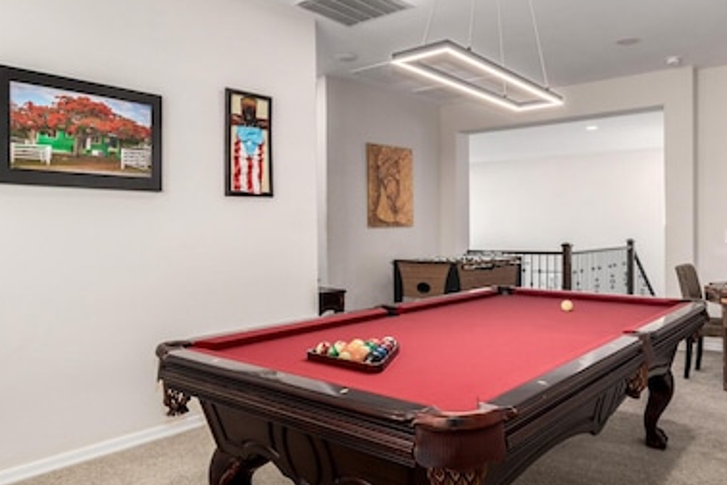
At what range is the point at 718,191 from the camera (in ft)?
17.3

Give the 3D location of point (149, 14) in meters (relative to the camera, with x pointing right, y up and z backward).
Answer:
(-1.25, 1.36, -3.55)

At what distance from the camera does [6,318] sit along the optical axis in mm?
3074

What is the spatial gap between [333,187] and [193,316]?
2.61m

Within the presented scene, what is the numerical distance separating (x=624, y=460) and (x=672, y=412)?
3.12ft

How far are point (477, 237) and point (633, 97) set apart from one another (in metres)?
7.79

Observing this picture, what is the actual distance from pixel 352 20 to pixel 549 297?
253cm

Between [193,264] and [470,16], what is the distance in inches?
104

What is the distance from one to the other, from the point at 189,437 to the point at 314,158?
2.09 metres

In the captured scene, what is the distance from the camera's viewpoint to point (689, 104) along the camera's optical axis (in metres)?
5.21

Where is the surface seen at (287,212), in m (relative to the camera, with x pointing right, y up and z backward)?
(-0.53, 0.22, -4.26)

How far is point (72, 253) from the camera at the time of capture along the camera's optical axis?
3.28 meters

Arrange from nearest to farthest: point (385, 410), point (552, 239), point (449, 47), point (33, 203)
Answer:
point (385, 410) → point (449, 47) → point (33, 203) → point (552, 239)

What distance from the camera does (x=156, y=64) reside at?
141 inches

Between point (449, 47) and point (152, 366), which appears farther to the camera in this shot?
point (152, 366)

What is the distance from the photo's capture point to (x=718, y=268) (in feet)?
17.3

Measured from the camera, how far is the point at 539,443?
164 centimetres

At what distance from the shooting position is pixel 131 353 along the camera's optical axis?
11.5ft

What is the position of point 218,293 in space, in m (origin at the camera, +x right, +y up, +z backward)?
(-0.92, -0.33, -3.89)

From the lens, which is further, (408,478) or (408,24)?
(408,24)

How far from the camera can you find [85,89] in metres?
3.27

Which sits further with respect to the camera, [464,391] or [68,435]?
[68,435]

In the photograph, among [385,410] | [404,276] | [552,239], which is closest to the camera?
[385,410]
